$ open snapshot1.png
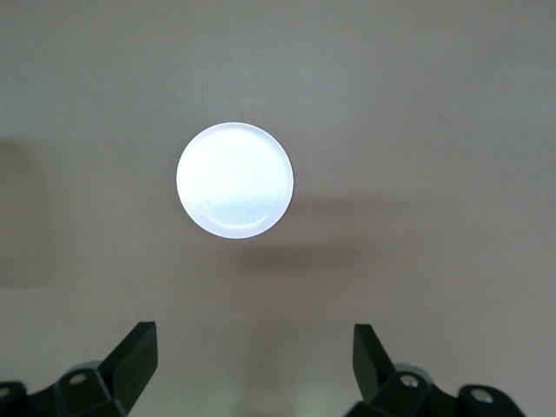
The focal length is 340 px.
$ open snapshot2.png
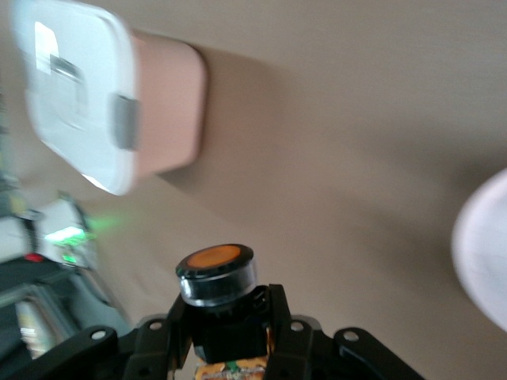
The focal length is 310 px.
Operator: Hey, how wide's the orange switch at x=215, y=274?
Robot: 3.4 cm
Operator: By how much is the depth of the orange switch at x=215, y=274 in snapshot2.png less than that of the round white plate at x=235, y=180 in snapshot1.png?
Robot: 42.0 cm
